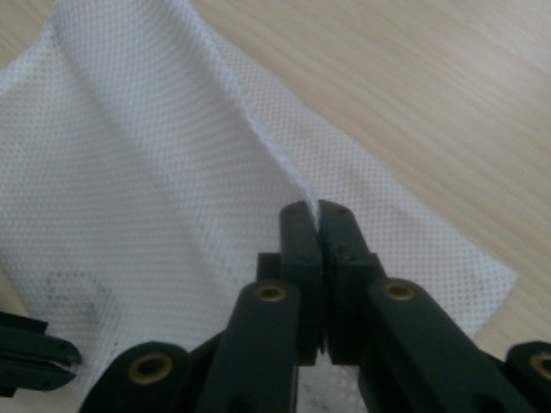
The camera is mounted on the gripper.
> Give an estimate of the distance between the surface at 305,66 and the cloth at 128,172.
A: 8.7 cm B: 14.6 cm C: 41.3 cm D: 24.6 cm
B
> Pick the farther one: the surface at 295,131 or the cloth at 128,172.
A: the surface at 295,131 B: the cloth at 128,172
A
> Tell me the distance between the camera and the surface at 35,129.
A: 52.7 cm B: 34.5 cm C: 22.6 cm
C
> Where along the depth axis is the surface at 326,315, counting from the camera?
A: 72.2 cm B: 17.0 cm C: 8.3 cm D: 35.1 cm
C
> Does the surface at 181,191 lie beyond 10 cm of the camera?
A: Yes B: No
A
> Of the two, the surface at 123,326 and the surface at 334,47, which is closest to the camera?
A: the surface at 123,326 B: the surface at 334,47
A
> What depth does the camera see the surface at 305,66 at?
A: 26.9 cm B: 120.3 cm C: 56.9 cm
A
